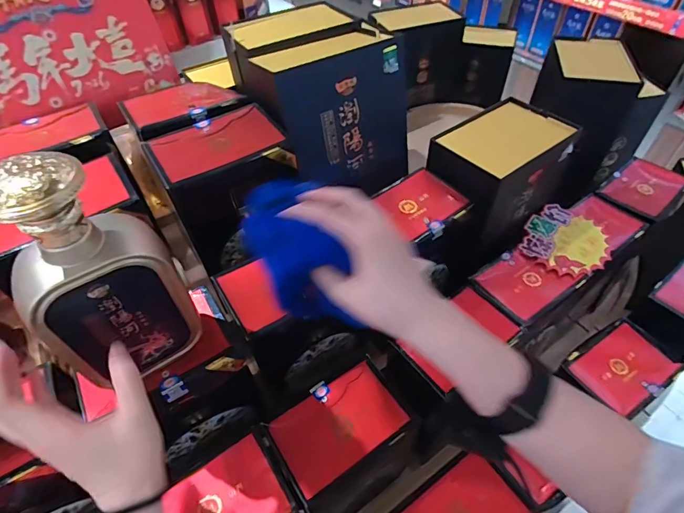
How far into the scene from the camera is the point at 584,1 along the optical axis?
6.413 ft

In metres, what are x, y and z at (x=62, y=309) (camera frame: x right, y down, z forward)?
(-0.198, 0.038, 0.283)

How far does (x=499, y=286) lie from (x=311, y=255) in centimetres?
34.6

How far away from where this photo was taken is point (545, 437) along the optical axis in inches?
11.91

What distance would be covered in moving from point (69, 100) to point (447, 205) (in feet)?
1.761

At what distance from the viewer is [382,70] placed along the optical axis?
51.1 cm

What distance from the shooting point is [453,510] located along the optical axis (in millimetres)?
469

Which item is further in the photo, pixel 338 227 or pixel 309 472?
pixel 309 472

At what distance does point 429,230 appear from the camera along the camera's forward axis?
50.5 cm

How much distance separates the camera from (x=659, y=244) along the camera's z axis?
2.509 ft

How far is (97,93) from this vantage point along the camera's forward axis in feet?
1.849

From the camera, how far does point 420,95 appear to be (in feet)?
3.127

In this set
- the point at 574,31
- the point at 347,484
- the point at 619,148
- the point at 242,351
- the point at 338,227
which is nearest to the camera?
the point at 338,227

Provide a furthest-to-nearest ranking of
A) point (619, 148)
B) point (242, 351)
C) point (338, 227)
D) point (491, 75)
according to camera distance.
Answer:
point (491, 75), point (619, 148), point (242, 351), point (338, 227)

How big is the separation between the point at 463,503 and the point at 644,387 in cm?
32.1

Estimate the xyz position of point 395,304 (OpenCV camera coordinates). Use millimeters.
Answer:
(42, 38, 317)

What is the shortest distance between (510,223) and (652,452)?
0.364 metres

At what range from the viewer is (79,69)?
54.2cm

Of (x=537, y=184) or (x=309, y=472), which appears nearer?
(x=309, y=472)

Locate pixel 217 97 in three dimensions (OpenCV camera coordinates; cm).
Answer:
(-17.1, -21.7, 54.5)

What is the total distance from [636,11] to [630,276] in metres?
1.675

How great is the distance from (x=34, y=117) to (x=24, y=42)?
9.0cm

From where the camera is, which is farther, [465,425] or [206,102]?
[206,102]
